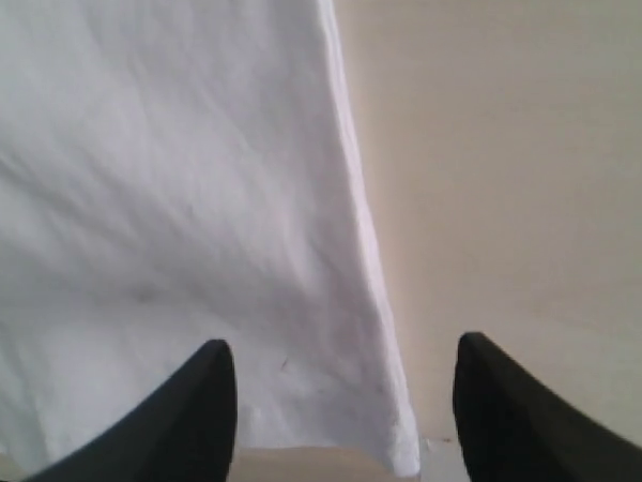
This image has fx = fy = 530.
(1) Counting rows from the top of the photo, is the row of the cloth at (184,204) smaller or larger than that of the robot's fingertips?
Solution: The row number is smaller for the cloth at (184,204).
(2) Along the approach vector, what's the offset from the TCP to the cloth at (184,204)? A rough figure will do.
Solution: 4 cm in the pointing direction.
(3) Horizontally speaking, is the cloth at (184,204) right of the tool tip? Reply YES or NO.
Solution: NO.
